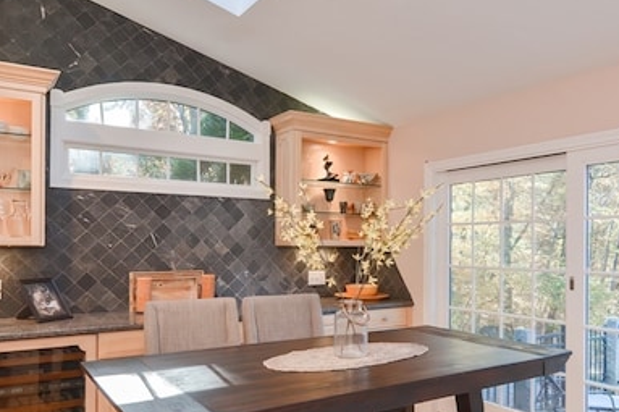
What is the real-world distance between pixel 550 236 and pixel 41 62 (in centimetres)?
334

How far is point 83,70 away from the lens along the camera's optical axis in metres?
3.57

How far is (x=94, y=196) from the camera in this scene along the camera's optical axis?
351cm

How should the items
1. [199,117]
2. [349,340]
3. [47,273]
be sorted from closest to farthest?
[349,340], [47,273], [199,117]

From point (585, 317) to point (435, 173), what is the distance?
58.0 inches

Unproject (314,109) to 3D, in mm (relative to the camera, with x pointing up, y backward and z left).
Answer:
(782, -4392, -47)

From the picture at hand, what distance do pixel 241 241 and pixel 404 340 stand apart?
178 centimetres

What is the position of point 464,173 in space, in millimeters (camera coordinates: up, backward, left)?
(223, -3707, -1104)

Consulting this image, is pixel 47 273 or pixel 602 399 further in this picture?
pixel 47 273

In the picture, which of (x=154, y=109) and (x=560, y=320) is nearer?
(x=560, y=320)

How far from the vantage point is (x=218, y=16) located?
3455mm

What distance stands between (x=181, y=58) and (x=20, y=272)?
5.94ft

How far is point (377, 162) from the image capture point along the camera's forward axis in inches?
174

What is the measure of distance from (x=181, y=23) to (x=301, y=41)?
2.69 ft

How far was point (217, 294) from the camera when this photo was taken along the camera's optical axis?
3829 millimetres

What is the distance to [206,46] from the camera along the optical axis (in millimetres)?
3883

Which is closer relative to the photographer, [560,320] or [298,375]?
[298,375]

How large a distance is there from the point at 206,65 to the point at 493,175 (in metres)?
2.21

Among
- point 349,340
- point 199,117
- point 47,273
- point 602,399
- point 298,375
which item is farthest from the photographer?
point 199,117

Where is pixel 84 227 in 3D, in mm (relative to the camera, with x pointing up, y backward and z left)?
(-145, -3449, 1442)

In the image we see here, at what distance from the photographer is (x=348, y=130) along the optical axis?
13.5 feet

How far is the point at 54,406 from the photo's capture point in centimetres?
283

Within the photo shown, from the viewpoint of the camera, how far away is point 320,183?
4.19 metres
